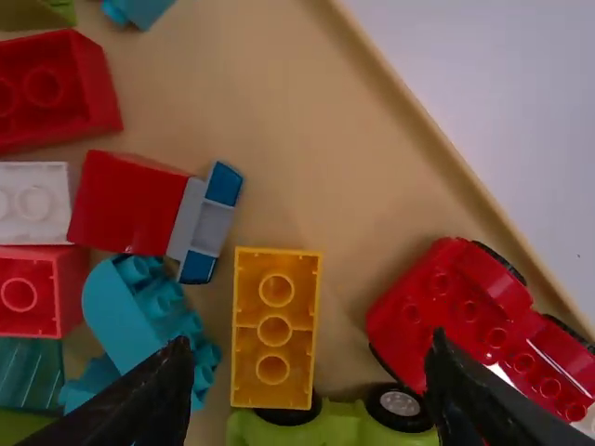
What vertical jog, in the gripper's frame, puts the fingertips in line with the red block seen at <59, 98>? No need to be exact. 0.06 m up
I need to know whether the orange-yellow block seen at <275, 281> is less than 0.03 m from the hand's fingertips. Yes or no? No
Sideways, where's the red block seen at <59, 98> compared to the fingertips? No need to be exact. 0.08 m left
